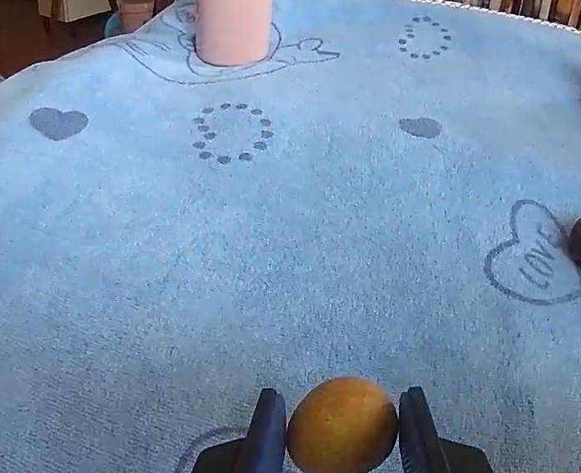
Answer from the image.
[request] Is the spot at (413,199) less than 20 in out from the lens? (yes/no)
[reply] Yes
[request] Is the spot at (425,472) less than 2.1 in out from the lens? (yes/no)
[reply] No
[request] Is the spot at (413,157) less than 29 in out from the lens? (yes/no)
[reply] Yes
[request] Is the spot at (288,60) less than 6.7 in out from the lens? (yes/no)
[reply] No
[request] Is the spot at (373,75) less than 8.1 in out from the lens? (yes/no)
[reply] No
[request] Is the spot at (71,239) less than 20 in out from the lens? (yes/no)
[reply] Yes
